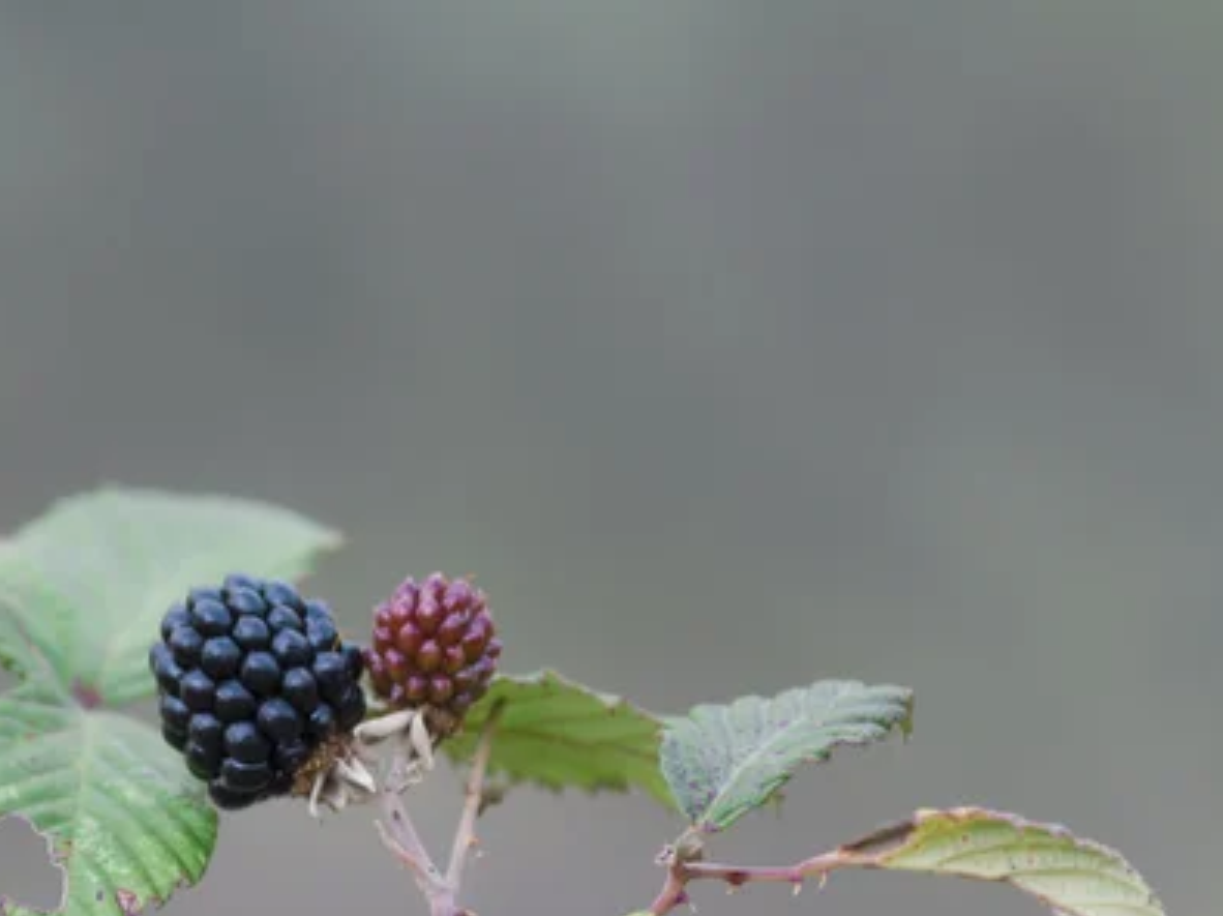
will need to grip the blackberry @ (252, 687), how wide is it
Answer: 1.8cm
Report the depth value at the blackberry @ (252, 687).
Answer: 24.2cm
